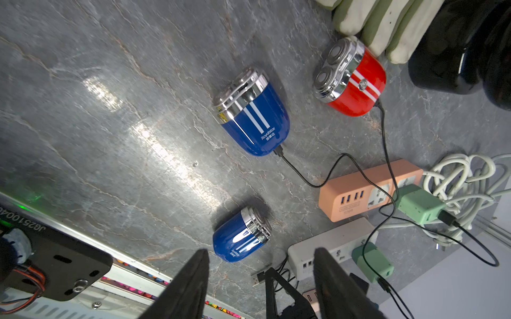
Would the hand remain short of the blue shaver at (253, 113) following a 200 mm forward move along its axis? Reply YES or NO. NO.
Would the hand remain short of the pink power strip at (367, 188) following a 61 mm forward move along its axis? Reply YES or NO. YES.
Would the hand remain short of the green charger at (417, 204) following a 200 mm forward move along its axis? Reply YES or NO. NO.
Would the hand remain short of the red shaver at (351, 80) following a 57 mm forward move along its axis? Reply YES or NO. YES.
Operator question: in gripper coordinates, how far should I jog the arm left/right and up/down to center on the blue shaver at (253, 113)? Left by 0.3 cm, then up by 5.1 cm.
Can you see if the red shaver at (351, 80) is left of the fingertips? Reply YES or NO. NO.
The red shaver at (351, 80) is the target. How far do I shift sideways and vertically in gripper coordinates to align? Right by 8.6 cm, then up by 7.3 cm.
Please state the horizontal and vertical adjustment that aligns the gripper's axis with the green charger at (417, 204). Right by 21.7 cm, then down by 7.5 cm.
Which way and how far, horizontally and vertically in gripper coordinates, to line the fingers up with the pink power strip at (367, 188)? Right by 15.1 cm, then down by 5.8 cm.
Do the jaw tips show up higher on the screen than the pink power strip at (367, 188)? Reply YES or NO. NO.
